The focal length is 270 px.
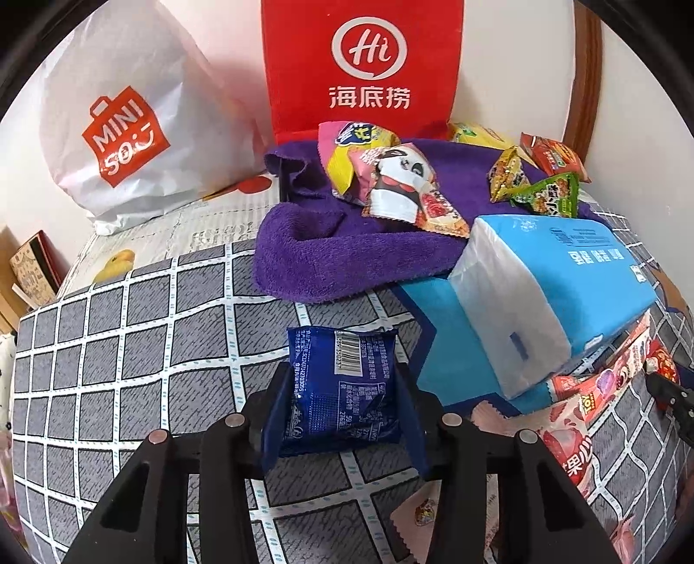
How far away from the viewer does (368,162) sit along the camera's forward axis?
167 millimetres

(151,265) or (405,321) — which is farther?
(151,265)

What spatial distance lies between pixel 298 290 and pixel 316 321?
0.02 metres

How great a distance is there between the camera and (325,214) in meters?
0.19

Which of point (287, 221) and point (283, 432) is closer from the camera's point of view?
point (283, 432)

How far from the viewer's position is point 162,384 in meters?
0.12

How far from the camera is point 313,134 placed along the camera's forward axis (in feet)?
0.86

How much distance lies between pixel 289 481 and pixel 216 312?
0.10 meters

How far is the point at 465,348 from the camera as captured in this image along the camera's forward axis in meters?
0.13

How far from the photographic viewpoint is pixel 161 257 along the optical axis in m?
0.19

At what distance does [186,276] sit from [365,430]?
0.15 meters

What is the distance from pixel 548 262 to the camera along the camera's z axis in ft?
0.31

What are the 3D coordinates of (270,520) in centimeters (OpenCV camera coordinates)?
(-2.9, 9.0, 7.9)

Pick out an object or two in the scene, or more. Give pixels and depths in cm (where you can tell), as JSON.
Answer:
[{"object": "purple towel", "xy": [347, 256], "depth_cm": 13.2}, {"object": "white shopping bag", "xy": [129, 129]}, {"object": "blue packet", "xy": [342, 385], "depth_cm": 9.8}, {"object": "red paper bag", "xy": [364, 65]}]

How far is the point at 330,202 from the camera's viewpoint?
218mm

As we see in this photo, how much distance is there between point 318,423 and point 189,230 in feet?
0.69

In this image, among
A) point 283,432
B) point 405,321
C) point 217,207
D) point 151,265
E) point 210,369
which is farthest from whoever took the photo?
point 217,207

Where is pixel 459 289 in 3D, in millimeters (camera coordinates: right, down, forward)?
(72, -7, 153)
